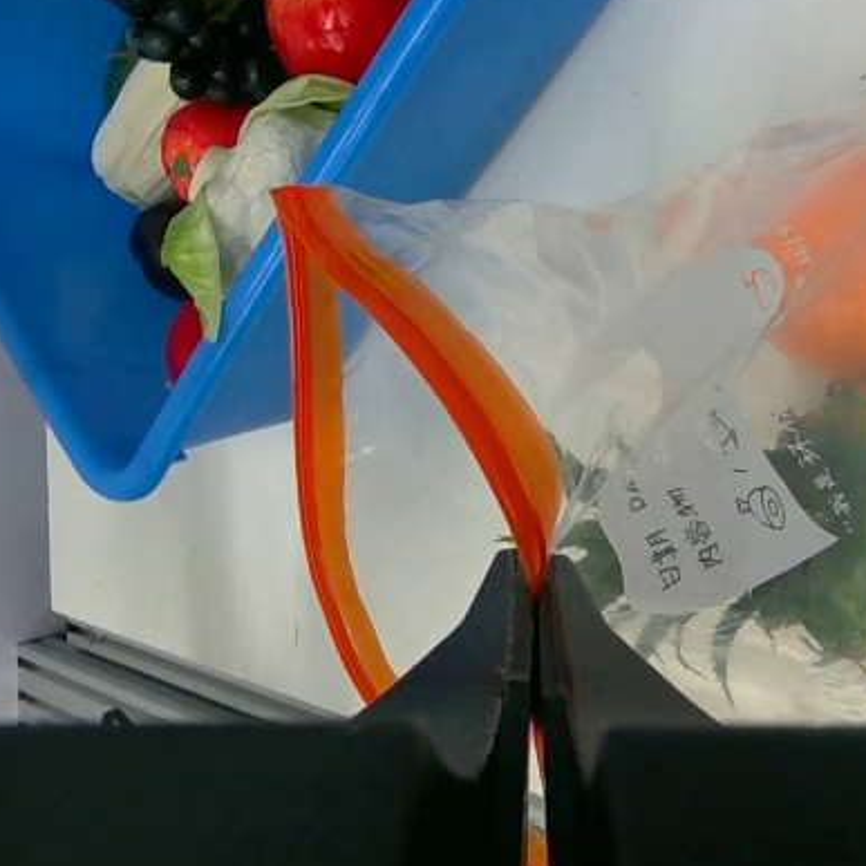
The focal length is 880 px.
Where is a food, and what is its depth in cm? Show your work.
Position in the image: (202, 126)
Edge pixels: (166, 173), (222, 106)
Size in the image = √((222 - 166)² + (173 - 106)²) = 87 px
Real size ≈ 4.8 cm
Depth = focal length · real size / size in the image = 880 · 4.8 / 87 = 48.6 cm
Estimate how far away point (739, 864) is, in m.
0.031
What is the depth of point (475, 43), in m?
0.347
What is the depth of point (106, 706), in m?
0.673
